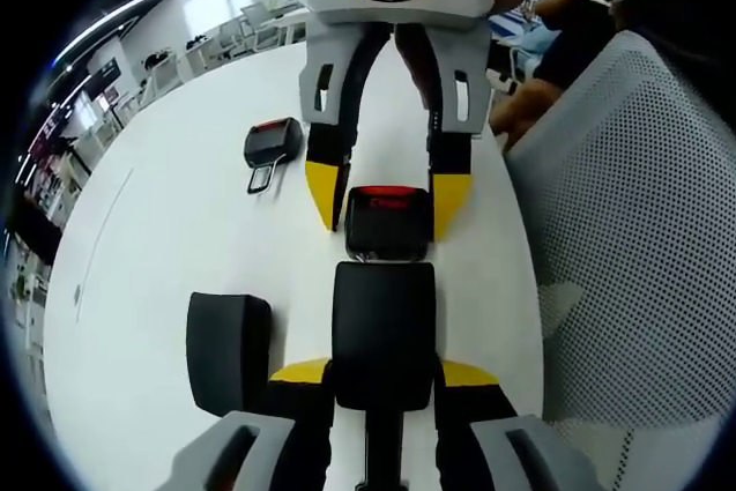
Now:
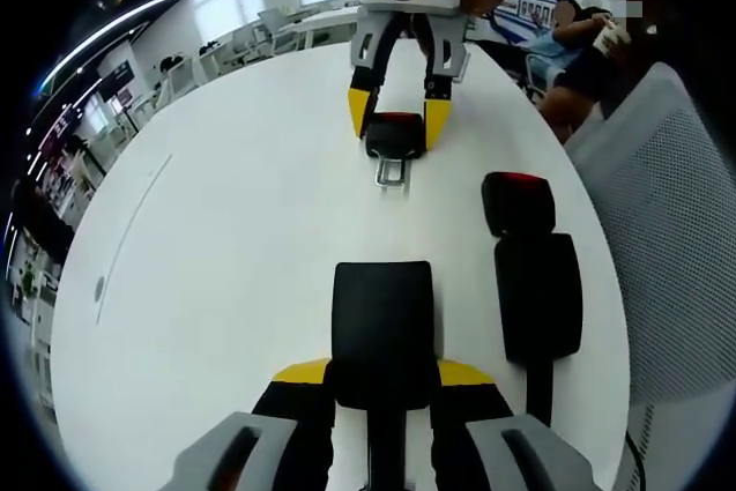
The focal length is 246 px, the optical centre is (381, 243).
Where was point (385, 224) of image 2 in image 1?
[253, 241]
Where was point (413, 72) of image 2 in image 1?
hidden
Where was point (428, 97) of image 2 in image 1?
moved
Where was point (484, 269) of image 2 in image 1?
hidden
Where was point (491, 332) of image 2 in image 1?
hidden
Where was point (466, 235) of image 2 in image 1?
[324, 252]
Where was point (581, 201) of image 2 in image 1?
[503, 207]
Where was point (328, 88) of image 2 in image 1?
[259, 95]
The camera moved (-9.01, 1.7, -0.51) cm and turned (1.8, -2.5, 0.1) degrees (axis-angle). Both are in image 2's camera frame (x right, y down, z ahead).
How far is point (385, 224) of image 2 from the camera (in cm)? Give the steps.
In image 1: (253, 241)
Lens distortion: too large to triangulate
Depth ≈ 17.3 cm
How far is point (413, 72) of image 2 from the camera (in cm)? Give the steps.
In image 1: hidden, so can't triangulate
Depth ≈ 31.3 cm
